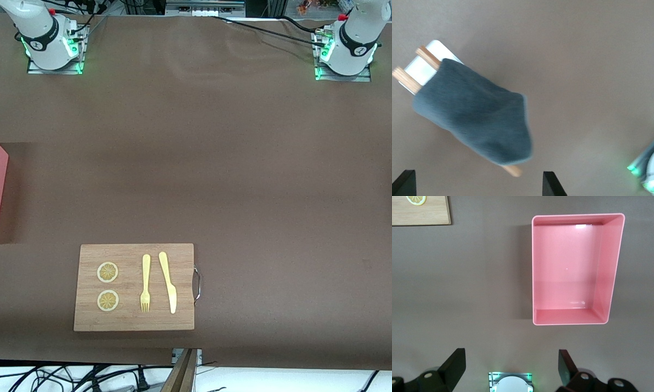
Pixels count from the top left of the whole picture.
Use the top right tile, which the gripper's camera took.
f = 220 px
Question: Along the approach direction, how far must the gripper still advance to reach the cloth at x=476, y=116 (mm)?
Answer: About 147 millimeters

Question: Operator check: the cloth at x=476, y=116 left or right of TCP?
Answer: Left

